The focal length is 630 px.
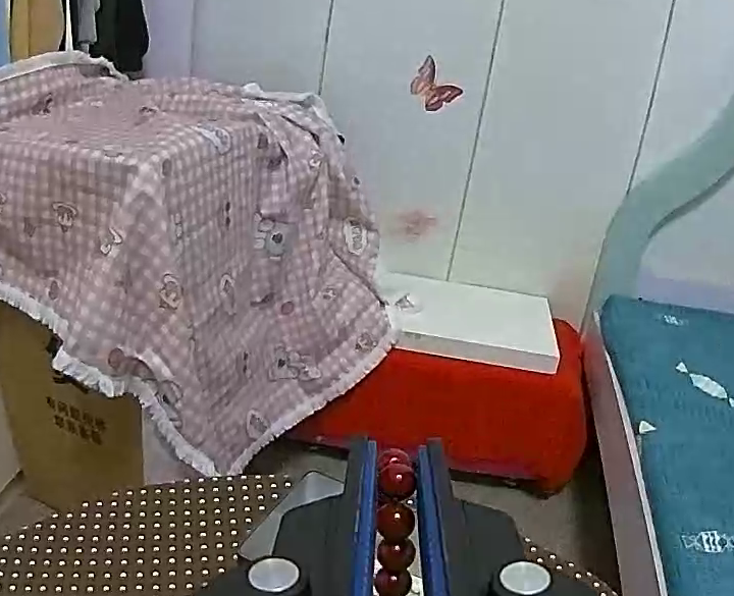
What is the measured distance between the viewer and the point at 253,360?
123.4 cm

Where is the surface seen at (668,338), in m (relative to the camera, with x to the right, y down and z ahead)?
(0.714, 0.097, 1.373)

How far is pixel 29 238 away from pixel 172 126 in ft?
0.99

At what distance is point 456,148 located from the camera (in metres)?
1.50

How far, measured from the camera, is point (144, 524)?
17.08 inches

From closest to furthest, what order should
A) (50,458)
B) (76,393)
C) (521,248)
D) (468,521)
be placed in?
(468,521)
(76,393)
(50,458)
(521,248)

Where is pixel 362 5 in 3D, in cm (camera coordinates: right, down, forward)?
(-1.6, -69.4, 138.4)

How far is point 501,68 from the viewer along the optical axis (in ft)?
4.57

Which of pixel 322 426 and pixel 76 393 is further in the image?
pixel 322 426

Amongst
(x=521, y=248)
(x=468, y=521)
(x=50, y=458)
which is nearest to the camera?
(x=468, y=521)

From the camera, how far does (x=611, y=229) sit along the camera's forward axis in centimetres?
149.3

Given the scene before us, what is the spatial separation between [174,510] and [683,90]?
56.03 inches

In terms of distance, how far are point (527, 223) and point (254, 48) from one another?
2.675 feet

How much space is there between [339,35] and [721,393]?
3.928 ft

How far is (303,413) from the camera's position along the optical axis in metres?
1.35

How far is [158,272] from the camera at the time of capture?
870mm

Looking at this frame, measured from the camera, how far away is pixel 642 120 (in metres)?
1.38

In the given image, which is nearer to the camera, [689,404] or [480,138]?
[689,404]

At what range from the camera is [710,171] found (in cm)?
137.1

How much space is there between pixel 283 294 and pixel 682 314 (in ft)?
3.31

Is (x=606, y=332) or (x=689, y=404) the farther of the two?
(x=606, y=332)

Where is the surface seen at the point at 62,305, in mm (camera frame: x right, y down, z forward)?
(-499, 11, 947)

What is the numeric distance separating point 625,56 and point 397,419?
1.01 m
